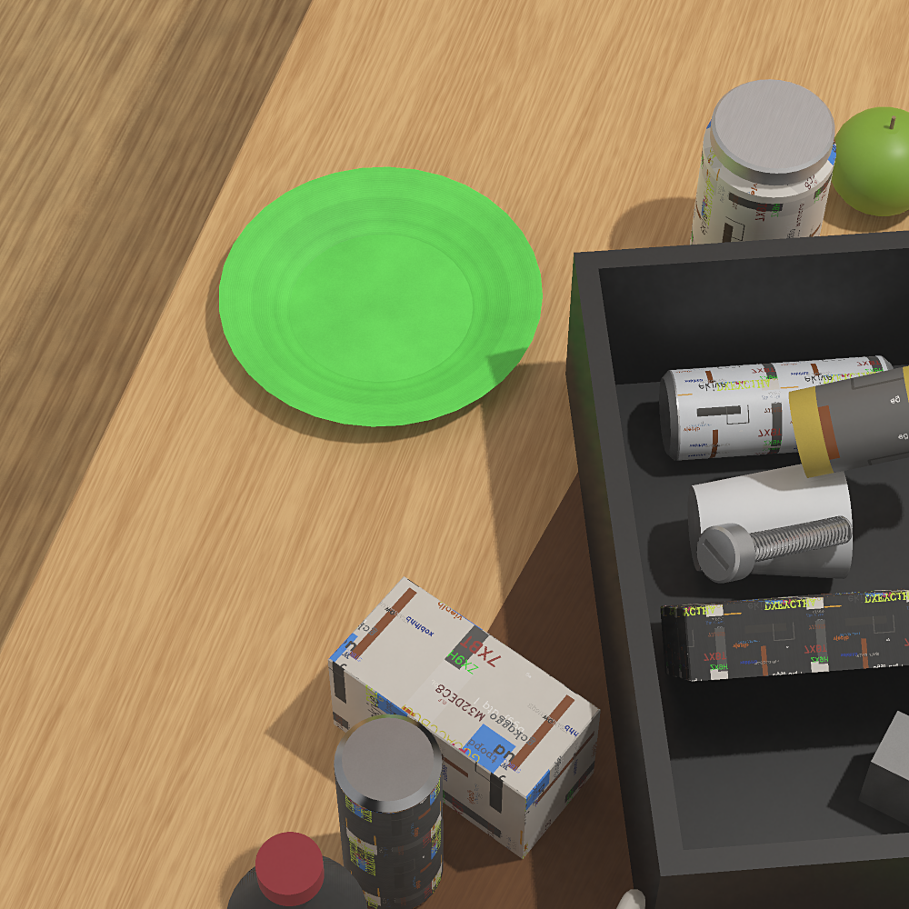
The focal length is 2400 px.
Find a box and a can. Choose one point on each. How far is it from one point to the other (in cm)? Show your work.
Box: at (472, 712), depth: about 124.8 cm
Can: at (391, 810), depth: about 115.9 cm
Offset across the image: about 5.5 cm
Depth offset = 124.8 - 115.9 = 8.9 cm
Straight-line distance = sqrt(offset across the image^2 + depth offset^2) = sqrt(5.5^2 + 8.9^2) = 10.5 cm
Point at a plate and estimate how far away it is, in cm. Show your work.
Pixel: (380, 296)
Edges: (219, 296), (542, 296)
Span in the image = 542 - 219 = 323 px
True span: about 19.8 cm
Depth = focal length * true span / span in the image = 2400 * 19.8 / 323 = 147.1 cm
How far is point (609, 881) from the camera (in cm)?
127.9
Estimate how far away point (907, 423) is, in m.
1.294
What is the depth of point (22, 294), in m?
2.575
